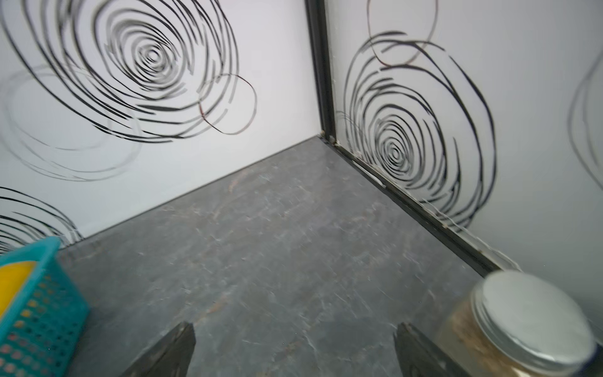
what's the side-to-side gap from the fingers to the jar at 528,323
My estimate is 11.8 cm to the right.

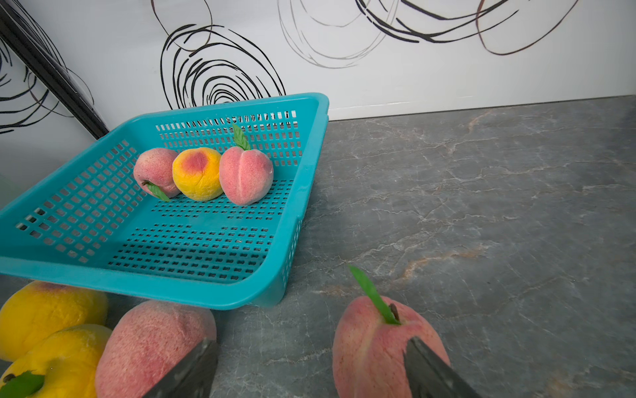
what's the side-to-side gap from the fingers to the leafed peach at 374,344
My estimate is 3.7 cm to the right.

